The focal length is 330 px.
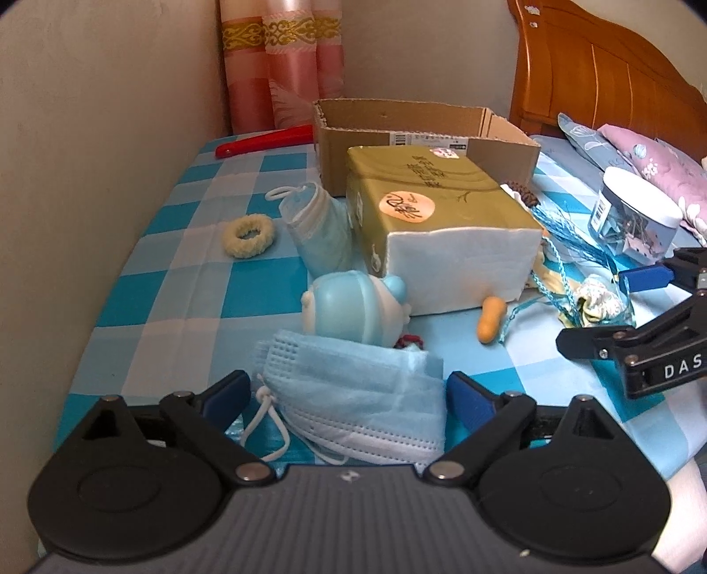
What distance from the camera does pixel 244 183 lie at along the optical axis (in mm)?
332

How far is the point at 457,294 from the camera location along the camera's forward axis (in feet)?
0.607

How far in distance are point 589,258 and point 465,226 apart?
5.40 inches

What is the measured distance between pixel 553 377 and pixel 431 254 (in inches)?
3.97

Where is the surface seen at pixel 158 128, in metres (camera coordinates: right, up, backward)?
(-0.217, 0.191, -0.293)

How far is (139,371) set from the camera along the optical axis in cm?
16.3

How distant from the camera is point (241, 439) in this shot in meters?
0.133

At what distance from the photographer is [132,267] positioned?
23.4 cm

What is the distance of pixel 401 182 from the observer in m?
0.189

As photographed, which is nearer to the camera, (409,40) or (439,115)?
(439,115)

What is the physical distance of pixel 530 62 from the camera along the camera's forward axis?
79.2 cm

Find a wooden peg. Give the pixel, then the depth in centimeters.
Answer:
[491,318], 17.6 centimeters

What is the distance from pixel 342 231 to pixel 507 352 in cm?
12.5

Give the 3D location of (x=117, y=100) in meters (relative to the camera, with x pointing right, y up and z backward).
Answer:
(-0.208, 0.175, -0.200)

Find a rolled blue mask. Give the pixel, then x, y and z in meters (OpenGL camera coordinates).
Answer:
(323, 234), at (-0.015, 0.036, -0.187)

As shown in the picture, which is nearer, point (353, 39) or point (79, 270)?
point (79, 270)

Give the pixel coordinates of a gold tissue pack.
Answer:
(442, 220)

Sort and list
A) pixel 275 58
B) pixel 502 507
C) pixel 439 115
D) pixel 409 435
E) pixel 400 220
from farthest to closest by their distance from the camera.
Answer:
pixel 275 58 > pixel 439 115 > pixel 400 220 > pixel 409 435 > pixel 502 507

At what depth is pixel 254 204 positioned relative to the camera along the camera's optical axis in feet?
0.976

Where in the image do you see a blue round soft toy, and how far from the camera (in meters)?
(354, 309), 0.140 meters

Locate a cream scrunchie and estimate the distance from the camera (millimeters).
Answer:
(248, 232), 257 millimeters

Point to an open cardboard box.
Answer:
(398,128)

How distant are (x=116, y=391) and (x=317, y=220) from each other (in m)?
0.156
